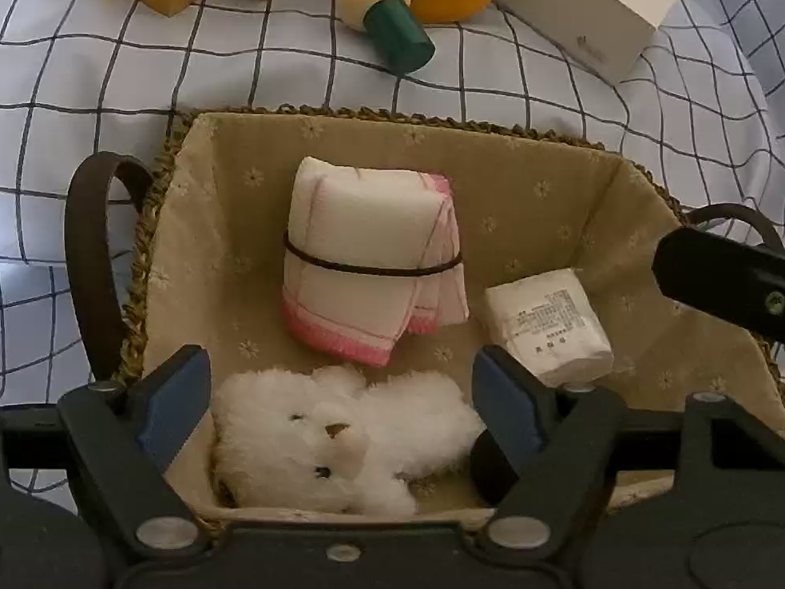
**Can you confirm whether the rolled pink-and-white towel at <373, 257> is narrower than 5 cm? Format: JSON**
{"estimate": false}

**Which way, left or right, should the white packet be dragged across the image to reach the wooden mushroom? Format: JSON**
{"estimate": "left"}

**For the white packet to end up at the white plush bear, does it shift right or left? Format: JSON**
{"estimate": "left"}

**Imagine someone sliding the woven basket at <213, 209> over to the white plush bear. Right or left, in the image? Format: JSON**
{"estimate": "right"}

**To reach the woven basket at <213, 209> in this image, which way should the white plush bear go vertically? Format: JSON**
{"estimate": "up"}

**Pick the rolled pink-and-white towel at <373, 257> as your reference: is the woven basket at <213, 209> to the left or to the right in the frame? Format: JSON**
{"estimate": "left"}

**Relative to the photo, should the wooden mushroom be pushed down or up so it arrives at the white packet? Format: JSON**
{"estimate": "down"}

